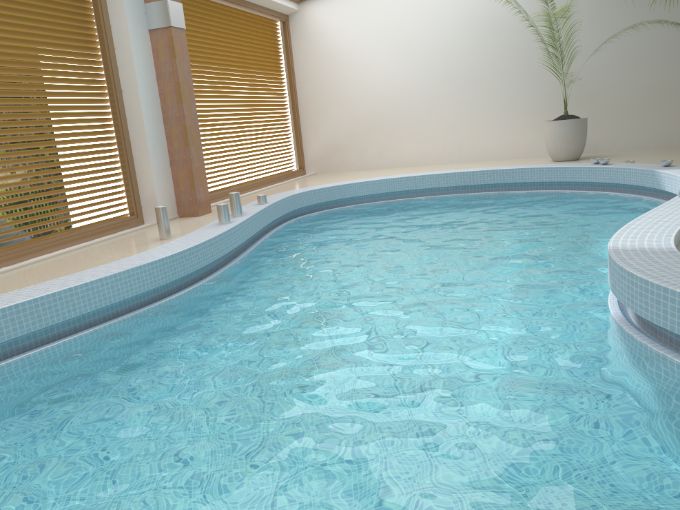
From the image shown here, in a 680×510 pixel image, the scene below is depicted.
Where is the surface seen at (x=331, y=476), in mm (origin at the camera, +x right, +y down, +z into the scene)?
(-29, 776, 2138)

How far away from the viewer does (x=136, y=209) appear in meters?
7.12

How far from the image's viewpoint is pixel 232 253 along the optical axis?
6.07 meters

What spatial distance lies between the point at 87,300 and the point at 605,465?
3.32 meters

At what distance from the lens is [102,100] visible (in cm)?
699

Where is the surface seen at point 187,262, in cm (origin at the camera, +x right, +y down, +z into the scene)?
(-123, 6, 494)

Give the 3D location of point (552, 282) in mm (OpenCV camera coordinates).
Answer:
(1445, 190, 4149)

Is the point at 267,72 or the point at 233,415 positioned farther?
the point at 267,72

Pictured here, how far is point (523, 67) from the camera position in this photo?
10518mm

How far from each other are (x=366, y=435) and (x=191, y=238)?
3407mm

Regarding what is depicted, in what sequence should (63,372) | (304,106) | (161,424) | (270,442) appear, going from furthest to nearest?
(304,106) > (63,372) > (161,424) > (270,442)

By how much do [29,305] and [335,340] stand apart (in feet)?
6.26

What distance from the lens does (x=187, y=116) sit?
725cm

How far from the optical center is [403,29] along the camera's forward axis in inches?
432

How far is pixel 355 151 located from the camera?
11.8 metres

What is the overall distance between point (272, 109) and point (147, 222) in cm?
485

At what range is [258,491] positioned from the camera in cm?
210

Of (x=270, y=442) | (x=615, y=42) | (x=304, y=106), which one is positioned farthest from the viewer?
(x=304, y=106)

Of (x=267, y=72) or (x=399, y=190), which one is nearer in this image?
(x=399, y=190)

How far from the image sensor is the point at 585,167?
7944 millimetres

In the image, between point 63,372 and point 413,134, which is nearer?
point 63,372

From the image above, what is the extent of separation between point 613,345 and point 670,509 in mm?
1310

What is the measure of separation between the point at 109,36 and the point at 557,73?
23.8 feet
